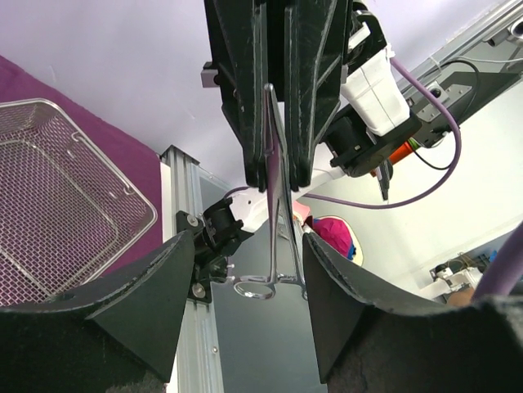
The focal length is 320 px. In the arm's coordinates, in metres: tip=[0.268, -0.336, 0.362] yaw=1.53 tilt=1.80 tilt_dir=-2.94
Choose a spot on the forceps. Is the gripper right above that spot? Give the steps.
Forceps: pixel (274, 205)
Spot straight below the gripper: below the picture
Gap right in the picture: about -0.011 m
Gap up in the picture: about -0.013 m (measured in the arm's xy plane; from this camera angle, the point appears above the landing spot)
Picture right, in the arm's axes = (cos(yaw), sin(yaw)) = (cos(1.53), sin(1.53)) = (0.041, 0.999)
Picture up, in the arm's axes = (-sin(yaw), cos(yaw)) = (-0.999, 0.041)
Move = gap right * picture right + gap up * picture up = -0.011 * (0.041, 0.999) + (-0.013) * (-0.999, 0.041) = (0.013, -0.012) m
New position = tip + move = (0.268, -0.336) + (0.013, -0.012) = (0.281, -0.348) m
Length of the move = sqrt(0.013^2 + (-0.012)^2) = 0.018 m
Lined up (within 0.02 m)? 0.018 < 0.02, so yes
